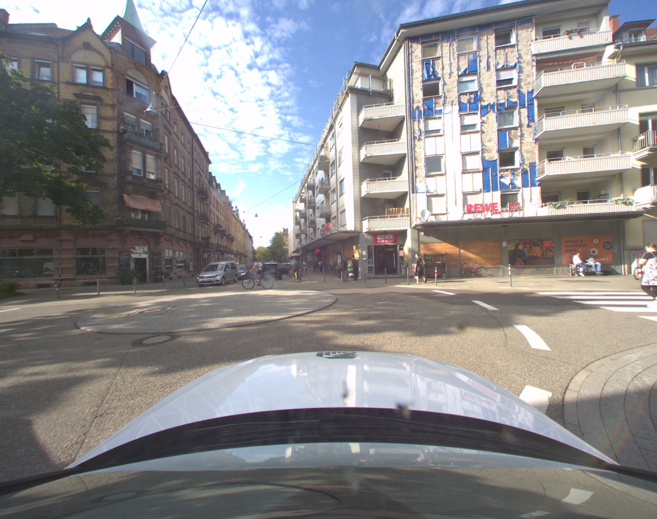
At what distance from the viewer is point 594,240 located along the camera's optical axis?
15.6 meters

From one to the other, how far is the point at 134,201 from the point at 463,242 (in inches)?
1006

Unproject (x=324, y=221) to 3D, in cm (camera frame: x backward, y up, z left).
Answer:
(-2910, 425, 105)

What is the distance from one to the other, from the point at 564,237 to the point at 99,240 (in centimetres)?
3337

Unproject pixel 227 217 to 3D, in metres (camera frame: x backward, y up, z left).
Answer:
(-60.17, 9.80, 25.83)

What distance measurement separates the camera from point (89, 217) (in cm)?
1543

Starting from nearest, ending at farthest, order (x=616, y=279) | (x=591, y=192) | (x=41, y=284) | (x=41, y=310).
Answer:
1. (x=41, y=310)
2. (x=616, y=279)
3. (x=591, y=192)
4. (x=41, y=284)

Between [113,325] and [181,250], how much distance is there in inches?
983

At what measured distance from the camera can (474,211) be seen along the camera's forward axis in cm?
1503

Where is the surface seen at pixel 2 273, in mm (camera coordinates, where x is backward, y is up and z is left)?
(-17807, -1134, 23922)

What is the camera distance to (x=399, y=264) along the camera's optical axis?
18633 millimetres

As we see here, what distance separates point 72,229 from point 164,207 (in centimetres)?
653

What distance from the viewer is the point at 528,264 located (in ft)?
53.3

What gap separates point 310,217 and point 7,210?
28.8 meters

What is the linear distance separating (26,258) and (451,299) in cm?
2839

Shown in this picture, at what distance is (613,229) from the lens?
1545cm

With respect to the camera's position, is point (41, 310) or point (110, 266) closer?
point (41, 310)

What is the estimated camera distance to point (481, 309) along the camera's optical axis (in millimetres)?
6832

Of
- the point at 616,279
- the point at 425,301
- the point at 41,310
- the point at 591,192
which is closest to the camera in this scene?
the point at 425,301

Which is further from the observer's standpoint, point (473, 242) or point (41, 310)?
point (473, 242)

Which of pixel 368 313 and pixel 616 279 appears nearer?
pixel 368 313

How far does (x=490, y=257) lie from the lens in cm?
1661

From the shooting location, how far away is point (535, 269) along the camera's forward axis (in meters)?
16.2
